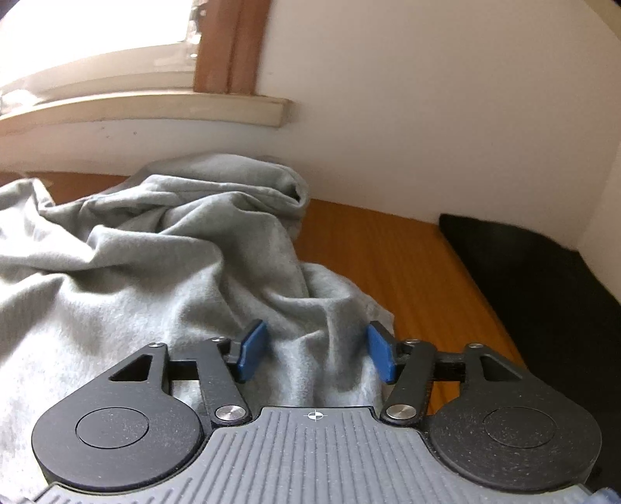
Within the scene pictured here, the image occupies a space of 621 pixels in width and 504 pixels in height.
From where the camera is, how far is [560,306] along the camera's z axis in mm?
240

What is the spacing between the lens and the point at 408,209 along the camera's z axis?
36.7 cm

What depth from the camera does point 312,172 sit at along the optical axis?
0.337 meters

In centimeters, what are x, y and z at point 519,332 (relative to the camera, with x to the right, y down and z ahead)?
(18.8, 6.7, 21.2)

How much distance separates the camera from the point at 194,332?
11.7 centimetres

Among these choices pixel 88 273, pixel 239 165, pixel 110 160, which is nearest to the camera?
pixel 88 273

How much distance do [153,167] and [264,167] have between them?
15.7cm

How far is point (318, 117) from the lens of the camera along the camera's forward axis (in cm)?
29.9

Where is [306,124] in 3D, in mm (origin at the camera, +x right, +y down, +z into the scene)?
(-10, -152, 303)

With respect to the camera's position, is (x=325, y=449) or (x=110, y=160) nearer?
(x=325, y=449)

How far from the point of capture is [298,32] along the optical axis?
240mm

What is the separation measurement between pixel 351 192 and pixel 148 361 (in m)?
0.316

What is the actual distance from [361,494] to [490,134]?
0.404 metres

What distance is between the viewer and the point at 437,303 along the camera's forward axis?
0.234 metres

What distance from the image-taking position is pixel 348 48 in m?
0.252

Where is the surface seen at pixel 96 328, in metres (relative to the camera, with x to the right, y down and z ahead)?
(-0.119, 0.038, 0.123)

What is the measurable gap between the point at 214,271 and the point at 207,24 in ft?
0.920

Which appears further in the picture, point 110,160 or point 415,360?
point 110,160

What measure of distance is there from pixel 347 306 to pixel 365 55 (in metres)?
0.276

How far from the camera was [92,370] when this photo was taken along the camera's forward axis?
98 millimetres

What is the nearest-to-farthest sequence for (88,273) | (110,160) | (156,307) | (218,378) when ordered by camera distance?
(218,378) < (156,307) < (88,273) < (110,160)

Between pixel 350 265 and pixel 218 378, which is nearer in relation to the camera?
pixel 218 378

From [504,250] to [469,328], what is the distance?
6.60 inches
